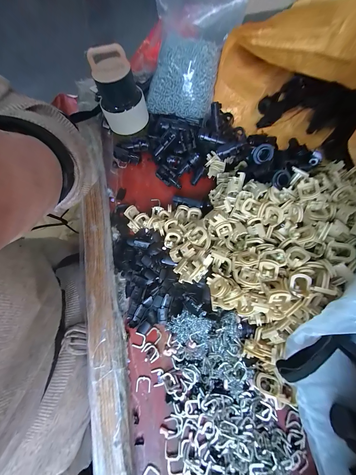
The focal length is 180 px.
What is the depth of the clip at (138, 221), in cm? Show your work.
Endpoints: (130, 205), (142, 228)
Actual size ≈ 4.4 cm
Size in pixels = sqrt((142 - 130)^2 + (228 - 205)^2) = 26 px
Distance from the camera = focal length * actual size / size in pixels = 180 * 4.4 / 26 = 30.5 cm
